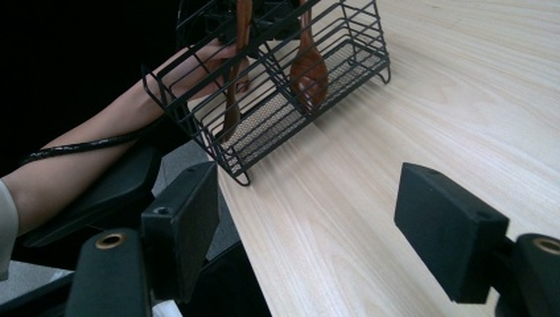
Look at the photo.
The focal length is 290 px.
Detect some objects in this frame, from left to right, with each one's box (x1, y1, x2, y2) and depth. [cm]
- black chair: [0, 145, 271, 317]; 7.6 cm
- brown wooden spoon: [291, 9, 329, 114]; 28.6 cm

